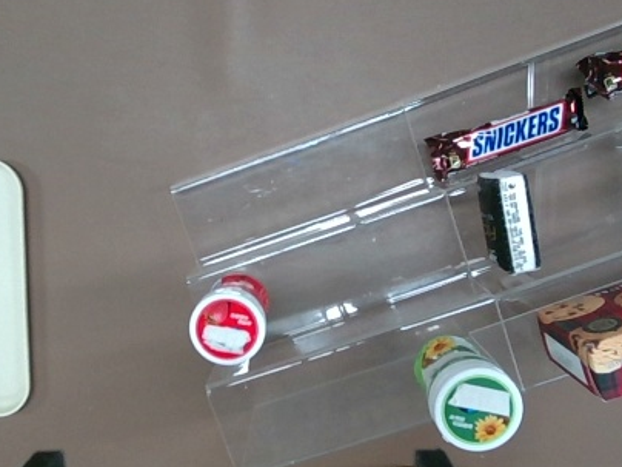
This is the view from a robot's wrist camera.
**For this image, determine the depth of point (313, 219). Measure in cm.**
Roughly 57.2 cm.

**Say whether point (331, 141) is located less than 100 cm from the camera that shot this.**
Yes.

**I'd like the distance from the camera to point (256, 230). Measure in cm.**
Roughly 57.4 cm.

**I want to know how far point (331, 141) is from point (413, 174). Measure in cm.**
Roughly 8.1 cm.

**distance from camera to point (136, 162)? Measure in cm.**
Roughly 57.3 cm.

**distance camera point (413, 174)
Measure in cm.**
Roughly 56.8 cm.

